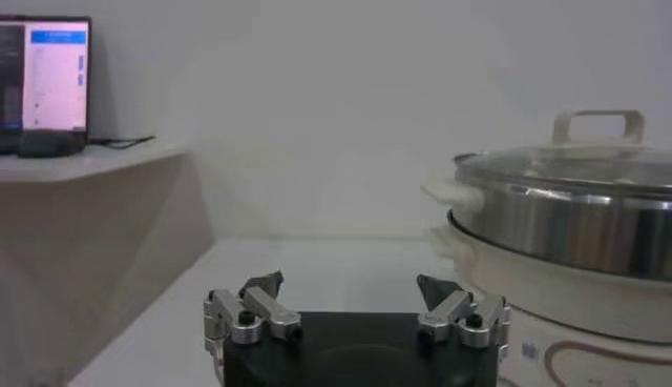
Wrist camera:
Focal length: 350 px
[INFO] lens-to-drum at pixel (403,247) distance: no drum in this image
